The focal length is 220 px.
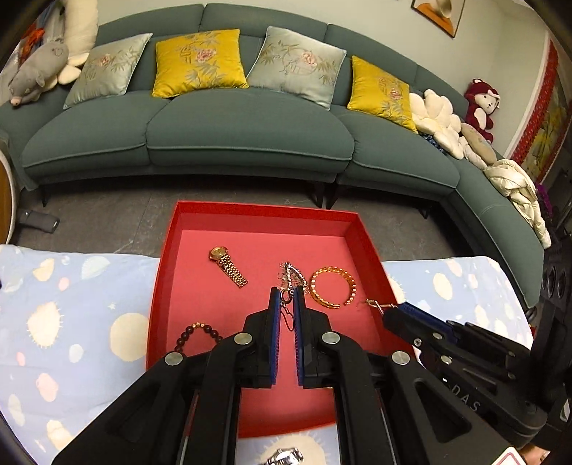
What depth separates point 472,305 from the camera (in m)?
0.290

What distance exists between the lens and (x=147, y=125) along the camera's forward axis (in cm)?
55.5

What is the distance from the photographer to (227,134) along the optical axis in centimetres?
61.2

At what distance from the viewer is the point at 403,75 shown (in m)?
1.065

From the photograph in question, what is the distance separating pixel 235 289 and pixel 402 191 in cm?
92.4

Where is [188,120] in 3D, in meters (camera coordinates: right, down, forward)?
(-0.301, -0.347, 0.586)

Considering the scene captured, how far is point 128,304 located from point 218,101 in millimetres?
733

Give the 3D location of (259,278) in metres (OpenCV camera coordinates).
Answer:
(-0.030, 0.053, 0.254)

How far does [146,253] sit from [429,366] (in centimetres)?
79.3

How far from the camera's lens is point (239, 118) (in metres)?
0.635

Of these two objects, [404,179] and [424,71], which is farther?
[424,71]

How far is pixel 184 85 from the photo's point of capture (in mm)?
708

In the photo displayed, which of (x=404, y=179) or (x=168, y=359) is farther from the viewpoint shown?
(x=404, y=179)

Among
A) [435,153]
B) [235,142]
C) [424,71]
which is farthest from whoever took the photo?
[424,71]

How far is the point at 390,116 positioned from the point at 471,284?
0.949 meters

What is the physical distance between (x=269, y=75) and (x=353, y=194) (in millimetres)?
738

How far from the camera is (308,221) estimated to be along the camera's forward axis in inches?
11.74

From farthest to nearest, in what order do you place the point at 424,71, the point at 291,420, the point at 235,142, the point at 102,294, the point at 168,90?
1. the point at 424,71
2. the point at 168,90
3. the point at 235,142
4. the point at 102,294
5. the point at 291,420

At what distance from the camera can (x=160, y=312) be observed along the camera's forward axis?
17.3 cm

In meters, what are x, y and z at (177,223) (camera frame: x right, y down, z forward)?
(-0.127, -0.011, 0.240)

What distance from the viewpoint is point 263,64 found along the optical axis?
825mm

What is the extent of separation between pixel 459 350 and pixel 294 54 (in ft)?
3.735

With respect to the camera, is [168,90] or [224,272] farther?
[168,90]
